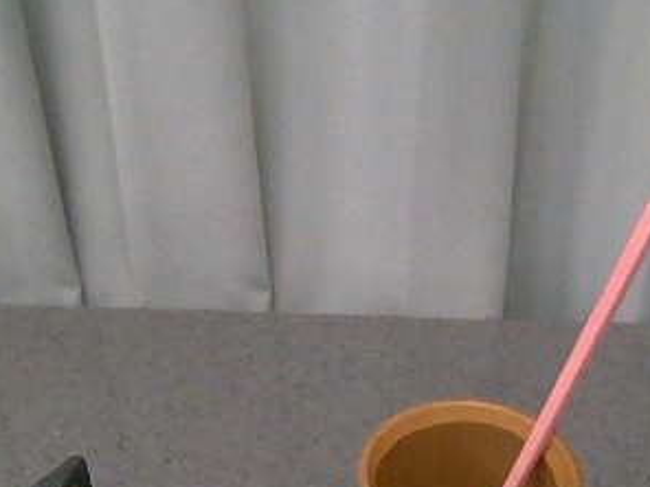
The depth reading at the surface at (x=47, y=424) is 54.0 cm.
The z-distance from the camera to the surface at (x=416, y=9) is 52.8 cm.
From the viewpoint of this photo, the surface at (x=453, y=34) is 53.1 cm away.
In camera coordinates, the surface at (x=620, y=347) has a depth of 59.4 cm.
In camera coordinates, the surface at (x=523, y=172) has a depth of 61.4 cm.
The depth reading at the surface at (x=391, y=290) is 63.0 cm.
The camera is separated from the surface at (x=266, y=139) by 60.8 cm.
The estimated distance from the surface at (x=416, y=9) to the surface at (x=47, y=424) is 33.8 cm.
